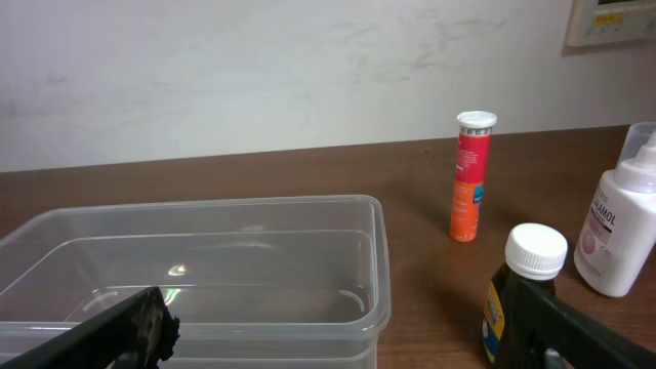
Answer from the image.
* **fingertip-nearest of the white lotion bottle, the white round cap seen at (536, 246):** The white round cap.
